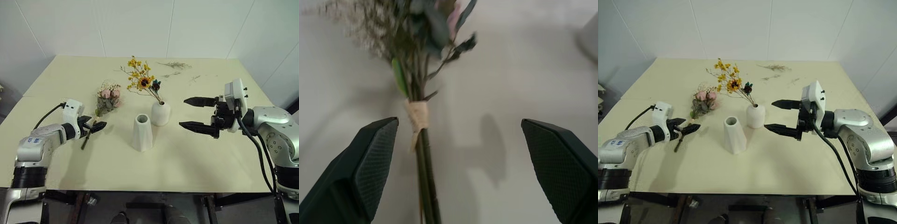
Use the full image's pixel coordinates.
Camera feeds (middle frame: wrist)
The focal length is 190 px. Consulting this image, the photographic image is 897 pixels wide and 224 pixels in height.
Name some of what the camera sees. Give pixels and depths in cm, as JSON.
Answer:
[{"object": "pale twine binding", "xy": [417, 117], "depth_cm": 12.0}, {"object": "stems", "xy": [425, 177], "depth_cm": 10.8}]

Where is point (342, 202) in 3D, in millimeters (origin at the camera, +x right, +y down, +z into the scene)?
(-34, 28, 57)

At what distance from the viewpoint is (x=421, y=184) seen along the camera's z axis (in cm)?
11.2

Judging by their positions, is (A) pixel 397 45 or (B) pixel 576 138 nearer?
(B) pixel 576 138

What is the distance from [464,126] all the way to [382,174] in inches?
3.63

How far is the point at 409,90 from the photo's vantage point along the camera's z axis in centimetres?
13.3

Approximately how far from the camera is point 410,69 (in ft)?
0.446

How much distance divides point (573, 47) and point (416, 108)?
0.700ft

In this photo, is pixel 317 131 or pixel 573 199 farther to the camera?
pixel 317 131

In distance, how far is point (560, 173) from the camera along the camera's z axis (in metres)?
0.070

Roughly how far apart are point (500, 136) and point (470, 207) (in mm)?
62

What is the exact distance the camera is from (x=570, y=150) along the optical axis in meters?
0.066

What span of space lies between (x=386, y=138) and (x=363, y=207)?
0.030 metres

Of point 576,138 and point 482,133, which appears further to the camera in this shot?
point 482,133

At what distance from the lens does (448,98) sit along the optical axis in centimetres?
16.9

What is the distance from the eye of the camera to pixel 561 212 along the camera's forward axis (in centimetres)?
6.8

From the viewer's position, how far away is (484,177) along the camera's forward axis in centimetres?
13.9

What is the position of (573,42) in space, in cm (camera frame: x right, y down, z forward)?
(15.5, -8.8, 22.3)
